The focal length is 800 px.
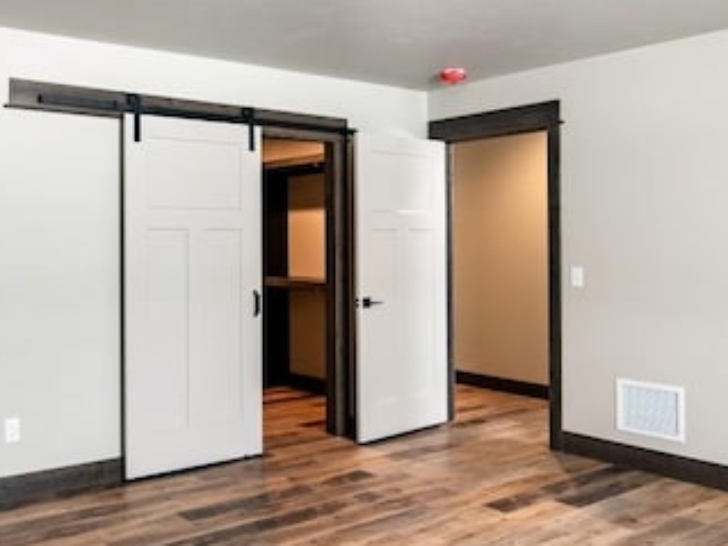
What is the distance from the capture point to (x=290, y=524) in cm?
380

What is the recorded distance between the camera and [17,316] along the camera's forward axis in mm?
3943

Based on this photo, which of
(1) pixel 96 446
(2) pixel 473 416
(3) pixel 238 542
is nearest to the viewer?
(3) pixel 238 542

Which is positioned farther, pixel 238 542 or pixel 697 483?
pixel 697 483

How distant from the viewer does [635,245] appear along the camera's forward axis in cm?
484

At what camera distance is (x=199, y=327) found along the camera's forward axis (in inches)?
183

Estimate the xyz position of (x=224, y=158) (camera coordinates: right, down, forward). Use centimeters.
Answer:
(-85, -69, 473)

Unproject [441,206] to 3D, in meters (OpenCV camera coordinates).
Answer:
(0.55, -0.49, 5.93)

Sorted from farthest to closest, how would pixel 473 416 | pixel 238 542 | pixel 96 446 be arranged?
pixel 473 416
pixel 96 446
pixel 238 542

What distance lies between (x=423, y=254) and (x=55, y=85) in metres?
2.81

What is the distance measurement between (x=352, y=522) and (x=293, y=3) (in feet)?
8.03

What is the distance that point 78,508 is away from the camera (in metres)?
3.92

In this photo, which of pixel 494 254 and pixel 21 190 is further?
pixel 494 254

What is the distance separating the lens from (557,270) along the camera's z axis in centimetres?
522

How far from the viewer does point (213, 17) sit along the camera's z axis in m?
3.80

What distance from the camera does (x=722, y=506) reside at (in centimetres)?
428

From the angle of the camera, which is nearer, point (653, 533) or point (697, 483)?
point (653, 533)

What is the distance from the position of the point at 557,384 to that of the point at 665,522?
4.49 feet

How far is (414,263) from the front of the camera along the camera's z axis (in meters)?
5.71

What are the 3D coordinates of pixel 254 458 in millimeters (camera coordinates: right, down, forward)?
(-685, 1132, 4915)

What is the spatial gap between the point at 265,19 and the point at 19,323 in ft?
6.51

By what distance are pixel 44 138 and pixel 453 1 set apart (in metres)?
2.17

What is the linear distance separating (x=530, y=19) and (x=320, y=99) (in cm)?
170
